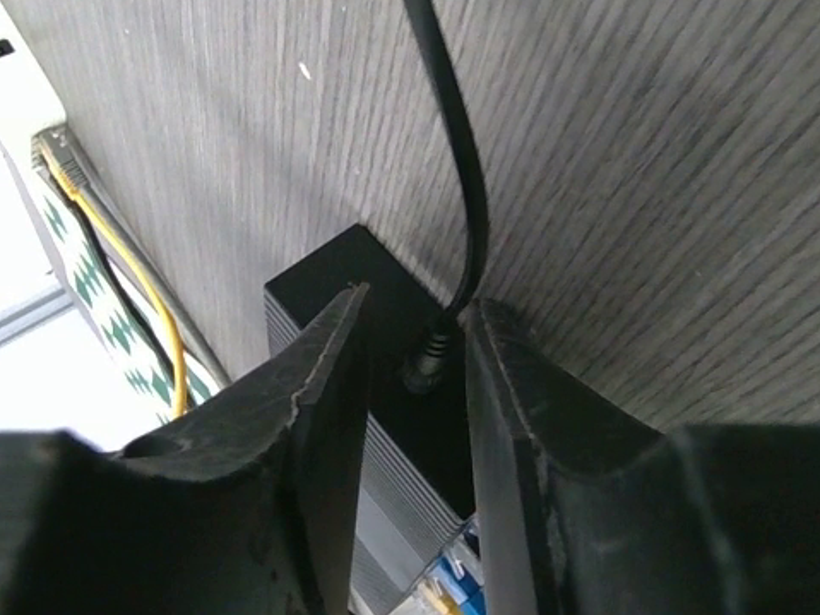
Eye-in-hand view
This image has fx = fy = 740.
### my fingertips and the black plug at <430, 369>: how far apart in centimetres?
1.2 cm

